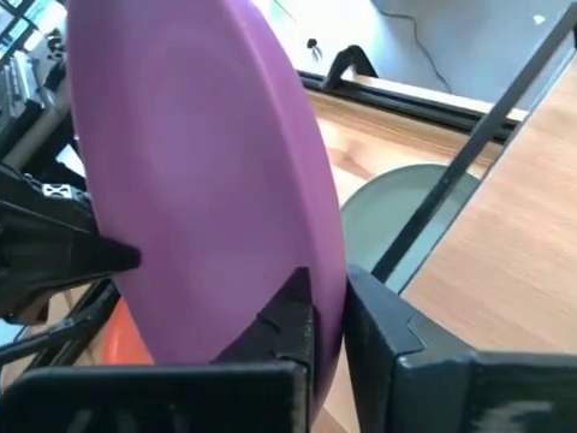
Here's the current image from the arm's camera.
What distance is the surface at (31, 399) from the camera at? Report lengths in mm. 34 mm
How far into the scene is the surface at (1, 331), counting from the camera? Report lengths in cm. 58.7 cm
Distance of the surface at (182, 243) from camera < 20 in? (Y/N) Y
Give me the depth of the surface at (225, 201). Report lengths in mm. 158 mm
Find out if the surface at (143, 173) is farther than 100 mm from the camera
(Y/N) Y
